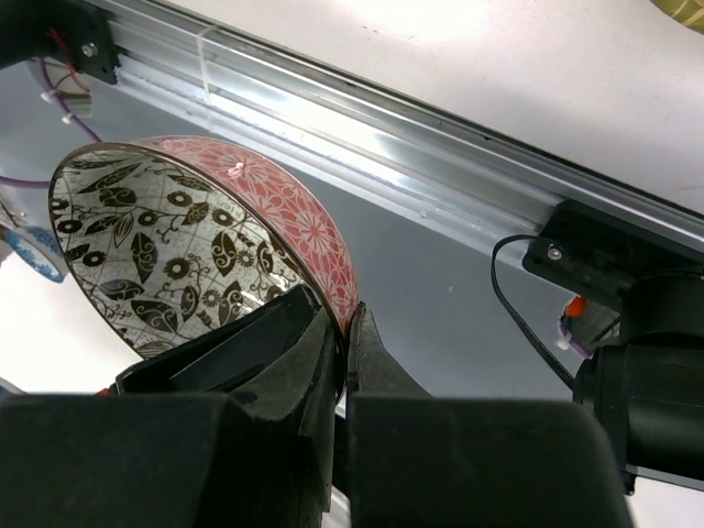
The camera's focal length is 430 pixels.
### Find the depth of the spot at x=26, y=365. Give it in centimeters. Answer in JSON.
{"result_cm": 165.3}

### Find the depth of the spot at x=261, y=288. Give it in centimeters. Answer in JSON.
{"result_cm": 18.9}

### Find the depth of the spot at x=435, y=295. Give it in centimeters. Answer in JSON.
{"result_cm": 42.0}

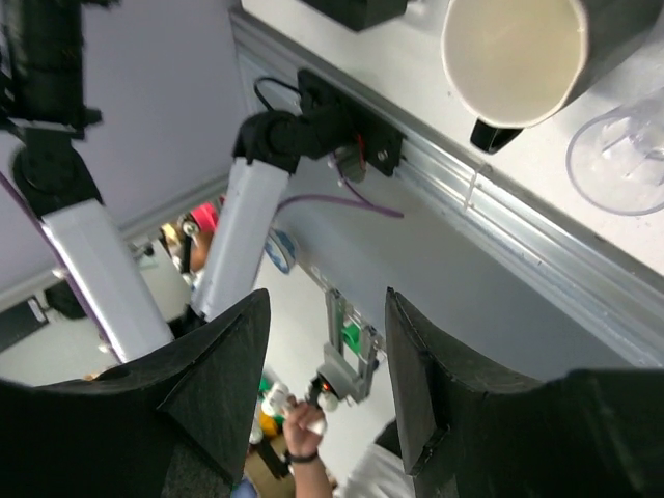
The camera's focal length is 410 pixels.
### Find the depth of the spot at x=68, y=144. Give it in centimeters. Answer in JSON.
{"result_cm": 36.0}

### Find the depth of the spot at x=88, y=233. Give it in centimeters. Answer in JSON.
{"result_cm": 38.3}

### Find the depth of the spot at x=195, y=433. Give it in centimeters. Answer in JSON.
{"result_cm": 7.5}

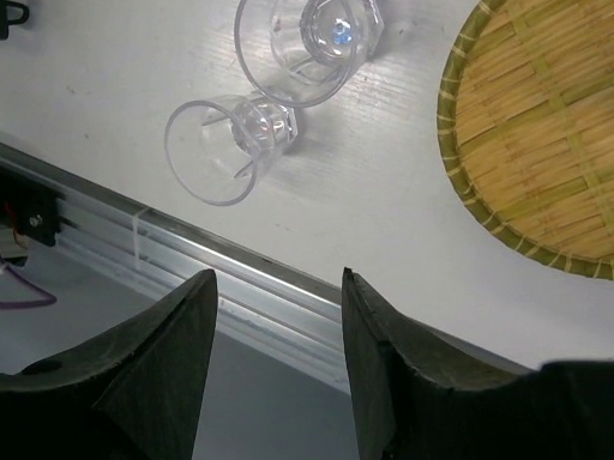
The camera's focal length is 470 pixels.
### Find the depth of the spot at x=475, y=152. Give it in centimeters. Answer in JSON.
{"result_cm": 26.2}

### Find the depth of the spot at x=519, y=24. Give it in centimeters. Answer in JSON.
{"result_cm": 22.7}

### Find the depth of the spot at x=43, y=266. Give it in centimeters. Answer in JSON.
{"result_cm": 53.1}

